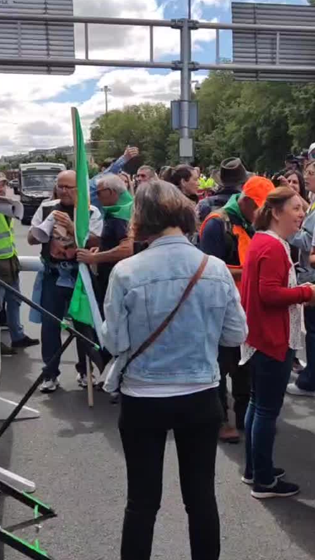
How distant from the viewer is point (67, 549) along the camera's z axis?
3.56 metres

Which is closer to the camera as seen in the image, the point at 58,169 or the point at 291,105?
the point at 58,169

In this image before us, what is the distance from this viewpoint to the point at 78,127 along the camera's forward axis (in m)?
5.06

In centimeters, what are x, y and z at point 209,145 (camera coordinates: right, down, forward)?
(405, -1041, 5852)

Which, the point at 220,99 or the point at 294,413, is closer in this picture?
the point at 294,413

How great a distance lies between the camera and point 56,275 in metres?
6.29

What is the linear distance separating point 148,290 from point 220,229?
2.32m

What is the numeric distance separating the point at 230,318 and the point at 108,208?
3411mm

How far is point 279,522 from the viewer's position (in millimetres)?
3850

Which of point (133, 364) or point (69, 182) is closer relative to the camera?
point (133, 364)

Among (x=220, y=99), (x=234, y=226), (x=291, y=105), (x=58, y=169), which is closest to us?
(x=234, y=226)

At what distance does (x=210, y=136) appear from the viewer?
198 ft

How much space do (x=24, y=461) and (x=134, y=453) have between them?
6.99 ft

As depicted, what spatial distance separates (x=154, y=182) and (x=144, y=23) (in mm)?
17263

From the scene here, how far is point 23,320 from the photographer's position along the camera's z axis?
9314mm

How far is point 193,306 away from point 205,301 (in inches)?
2.1

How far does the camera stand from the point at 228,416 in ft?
18.0

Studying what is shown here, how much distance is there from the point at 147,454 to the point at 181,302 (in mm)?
596

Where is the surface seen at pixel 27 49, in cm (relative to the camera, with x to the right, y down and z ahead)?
(-370, -655, 2163)

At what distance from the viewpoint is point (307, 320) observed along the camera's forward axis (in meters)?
5.94

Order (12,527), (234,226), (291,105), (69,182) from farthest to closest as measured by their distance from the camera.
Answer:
(291,105), (69,182), (234,226), (12,527)

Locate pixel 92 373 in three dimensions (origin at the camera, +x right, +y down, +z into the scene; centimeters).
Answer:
(-54, 78, 623)

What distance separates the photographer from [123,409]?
2.85 m
